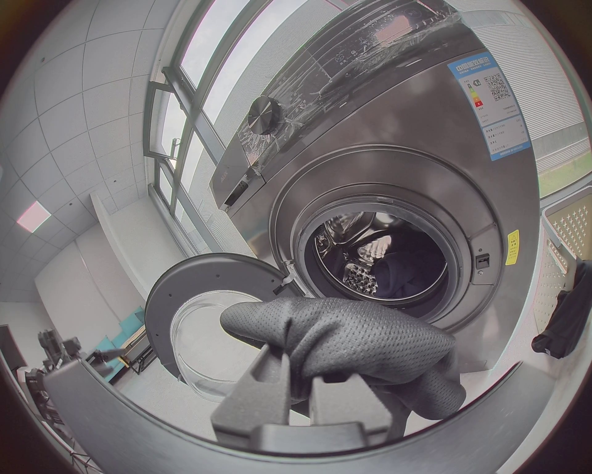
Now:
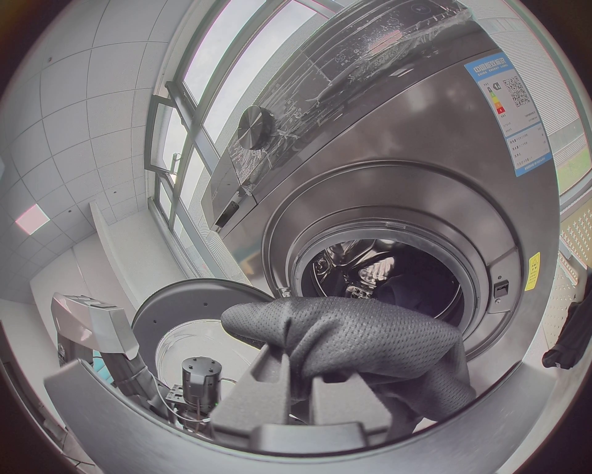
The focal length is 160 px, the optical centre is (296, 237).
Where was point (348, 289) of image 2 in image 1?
[347, 266]
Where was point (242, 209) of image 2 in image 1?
[251, 187]
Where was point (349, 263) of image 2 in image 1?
[348, 241]
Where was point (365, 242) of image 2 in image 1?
[363, 221]
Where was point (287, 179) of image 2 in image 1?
[293, 160]
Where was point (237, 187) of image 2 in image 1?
[247, 168]
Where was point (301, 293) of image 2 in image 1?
[304, 264]
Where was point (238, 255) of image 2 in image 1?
[247, 231]
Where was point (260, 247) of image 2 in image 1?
[267, 223]
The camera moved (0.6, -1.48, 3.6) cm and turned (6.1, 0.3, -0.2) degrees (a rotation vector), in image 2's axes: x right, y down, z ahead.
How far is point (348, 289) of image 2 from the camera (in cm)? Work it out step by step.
Match in image 1: (347, 266)
Lens distortion: small
With the camera's turn undone = (347, 266) rotated by (-6.1, -0.3, 0.2) degrees = (347, 284)
Shift in y = 284 - 289 = -5 px, too small to triangulate
Estimated depth: about 58.0 cm
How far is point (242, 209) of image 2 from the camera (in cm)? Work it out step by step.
Match in image 1: (251, 187)
Lens distortion: small
With the camera's turn undone = (251, 187) rotated by (-6.1, -0.3, 0.2) degrees = (251, 205)
Shift in x = 251 - 242 = 9 px, too small to triangulate
Estimated depth: about 27.8 cm
